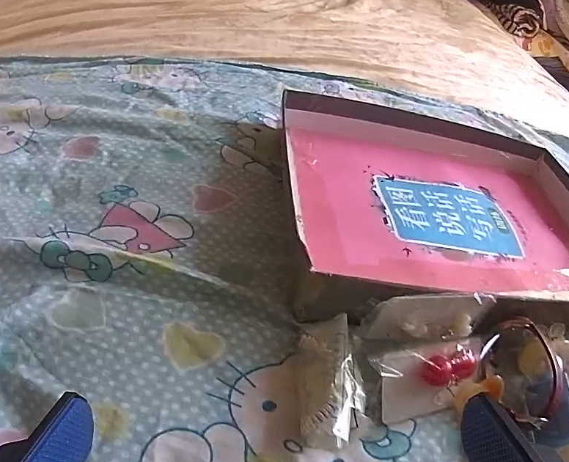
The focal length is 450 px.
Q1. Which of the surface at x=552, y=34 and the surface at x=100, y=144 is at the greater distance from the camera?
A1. the surface at x=552, y=34

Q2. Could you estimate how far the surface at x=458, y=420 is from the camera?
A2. about 22.8 centimetres

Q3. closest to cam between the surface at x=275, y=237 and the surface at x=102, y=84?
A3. the surface at x=275, y=237

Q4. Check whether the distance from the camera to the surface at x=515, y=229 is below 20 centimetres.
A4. nope

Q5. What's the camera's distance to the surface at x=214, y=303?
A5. about 24.5 centimetres

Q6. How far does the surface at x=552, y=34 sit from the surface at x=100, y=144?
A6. about 182.5 centimetres

